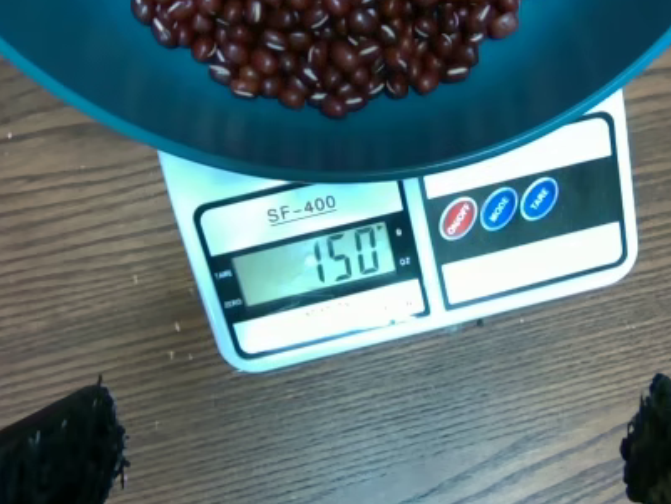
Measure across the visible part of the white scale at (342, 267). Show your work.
Actual span ≈ 15.2 cm
Edge pixels: (191, 265), (632, 205)
Apparent span = √((632 - 191)² + (265 - 205)²) = 445 px
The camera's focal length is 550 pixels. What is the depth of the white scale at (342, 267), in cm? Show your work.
Depth = focal length · actual span / apparent span = 550 · 15.2 / 445 = 18.8 cm
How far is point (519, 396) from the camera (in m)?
0.21
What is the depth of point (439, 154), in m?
0.11
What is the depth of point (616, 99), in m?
0.18
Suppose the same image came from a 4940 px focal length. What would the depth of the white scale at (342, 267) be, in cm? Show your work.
Depth = focal length · actual span / apparent span = 4940 · 15.2 / 445 = 168.7 cm
